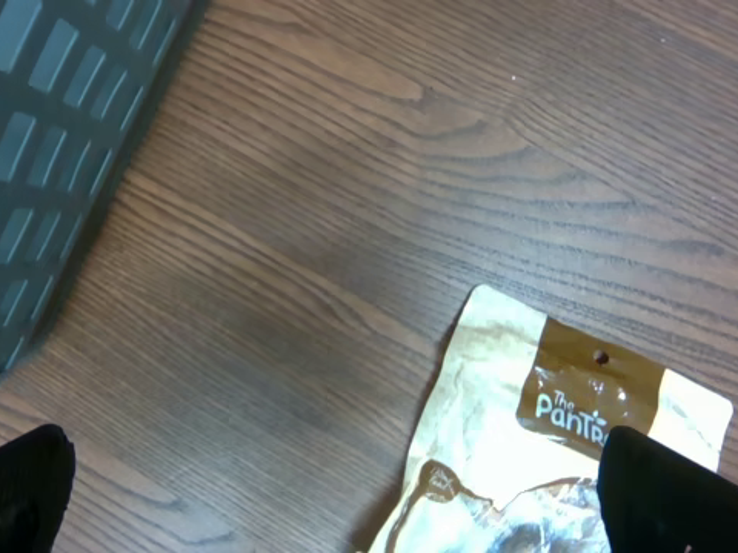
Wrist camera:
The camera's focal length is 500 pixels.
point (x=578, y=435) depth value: 10.6 in.
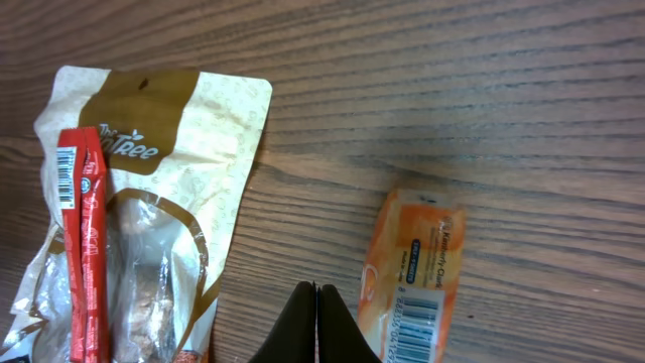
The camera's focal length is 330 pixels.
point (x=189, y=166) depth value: 6.5 in.
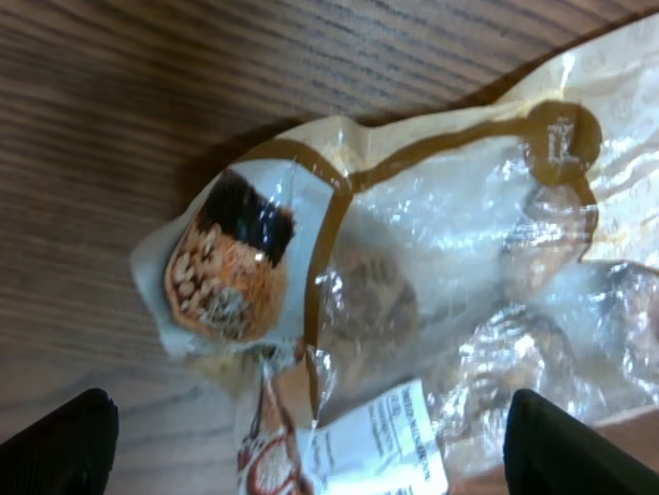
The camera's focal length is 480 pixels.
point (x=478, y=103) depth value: 5.4 in.
